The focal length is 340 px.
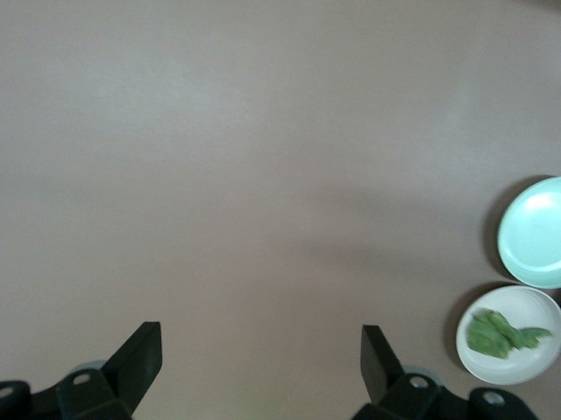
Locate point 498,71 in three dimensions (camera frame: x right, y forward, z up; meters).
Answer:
(0.351, 0.550, 0.233)

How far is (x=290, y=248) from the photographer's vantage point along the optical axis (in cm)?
60.2

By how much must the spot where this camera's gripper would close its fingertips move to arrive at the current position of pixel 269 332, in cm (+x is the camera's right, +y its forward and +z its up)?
(-1.5, 46.9, -16.1)

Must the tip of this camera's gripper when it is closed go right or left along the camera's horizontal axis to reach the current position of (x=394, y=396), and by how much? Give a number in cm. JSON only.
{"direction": "right", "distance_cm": 4.3}

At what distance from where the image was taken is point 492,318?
2.031 ft

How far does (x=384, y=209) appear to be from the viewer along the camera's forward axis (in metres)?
0.591

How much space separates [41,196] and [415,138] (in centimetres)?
64.2

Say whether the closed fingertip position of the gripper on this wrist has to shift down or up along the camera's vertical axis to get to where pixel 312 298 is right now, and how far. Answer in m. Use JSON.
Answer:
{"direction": "down", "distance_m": 0.094}

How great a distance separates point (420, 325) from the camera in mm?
637

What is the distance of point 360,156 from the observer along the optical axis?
572 mm

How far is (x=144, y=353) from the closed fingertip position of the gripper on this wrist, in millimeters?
55

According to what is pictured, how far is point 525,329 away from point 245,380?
54.0 cm

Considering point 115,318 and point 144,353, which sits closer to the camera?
point 144,353

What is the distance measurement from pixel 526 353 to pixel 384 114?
0.529 m

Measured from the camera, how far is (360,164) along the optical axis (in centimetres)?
57.5

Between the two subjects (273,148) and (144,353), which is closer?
(144,353)

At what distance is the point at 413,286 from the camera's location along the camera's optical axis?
62.1 cm

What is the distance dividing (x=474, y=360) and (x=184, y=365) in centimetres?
55.1

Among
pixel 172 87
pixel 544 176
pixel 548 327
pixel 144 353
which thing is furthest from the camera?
pixel 548 327

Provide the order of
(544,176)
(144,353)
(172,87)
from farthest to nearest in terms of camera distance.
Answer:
1. (544,176)
2. (172,87)
3. (144,353)

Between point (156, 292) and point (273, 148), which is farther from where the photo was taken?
point (156, 292)

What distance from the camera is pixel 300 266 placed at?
609 millimetres

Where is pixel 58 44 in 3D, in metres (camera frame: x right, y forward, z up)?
(-0.353, 0.528, 0.266)

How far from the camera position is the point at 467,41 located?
0.540 meters

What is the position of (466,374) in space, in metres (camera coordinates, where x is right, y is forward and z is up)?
(0.359, 0.659, -0.314)

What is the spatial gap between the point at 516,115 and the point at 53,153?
2.546 ft

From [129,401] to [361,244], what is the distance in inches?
20.45
